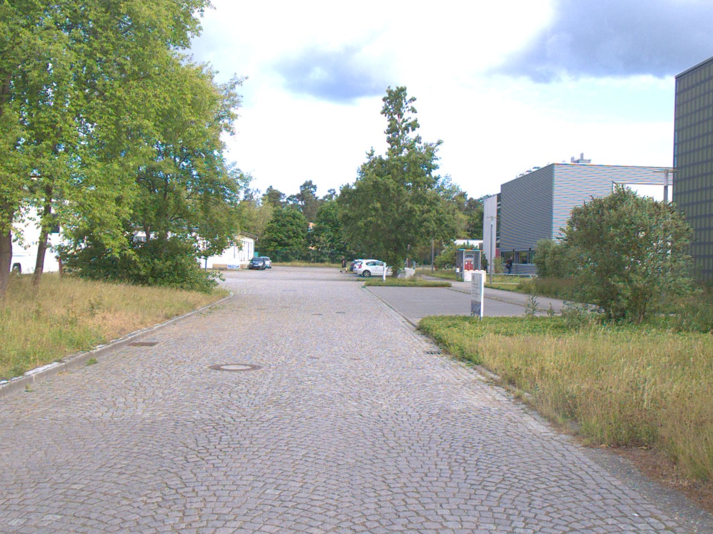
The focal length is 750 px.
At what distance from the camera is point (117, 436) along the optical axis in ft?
21.9

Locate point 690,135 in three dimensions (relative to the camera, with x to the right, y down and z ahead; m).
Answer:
(15.75, -5.91, 35.51)

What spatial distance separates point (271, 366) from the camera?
11.3m

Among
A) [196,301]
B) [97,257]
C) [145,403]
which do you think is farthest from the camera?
[97,257]

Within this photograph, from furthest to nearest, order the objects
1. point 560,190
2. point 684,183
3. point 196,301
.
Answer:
point 560,190 → point 684,183 → point 196,301

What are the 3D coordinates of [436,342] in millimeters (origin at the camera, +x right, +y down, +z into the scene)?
(1668, 1490, 15641)

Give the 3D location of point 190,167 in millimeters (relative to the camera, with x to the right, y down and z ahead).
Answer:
(-5676, -3261, 25555)

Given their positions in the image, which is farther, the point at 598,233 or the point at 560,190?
the point at 560,190

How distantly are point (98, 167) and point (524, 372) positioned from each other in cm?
1179

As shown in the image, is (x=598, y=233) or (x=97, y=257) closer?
(x=598, y=233)

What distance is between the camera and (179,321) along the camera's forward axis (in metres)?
18.5

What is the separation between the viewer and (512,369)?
408 inches

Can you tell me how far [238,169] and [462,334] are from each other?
14.0 meters

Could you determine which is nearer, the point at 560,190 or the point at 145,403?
the point at 145,403

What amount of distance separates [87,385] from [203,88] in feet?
38.9

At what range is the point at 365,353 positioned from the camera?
43.6 feet

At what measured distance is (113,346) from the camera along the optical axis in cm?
1273

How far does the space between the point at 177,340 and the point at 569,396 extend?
892 centimetres

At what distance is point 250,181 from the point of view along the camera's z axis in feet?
85.0

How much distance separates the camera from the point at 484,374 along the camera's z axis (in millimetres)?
11012

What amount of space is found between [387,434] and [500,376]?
403 cm

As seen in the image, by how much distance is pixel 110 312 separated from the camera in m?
16.7

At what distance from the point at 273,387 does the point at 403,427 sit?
2815 mm
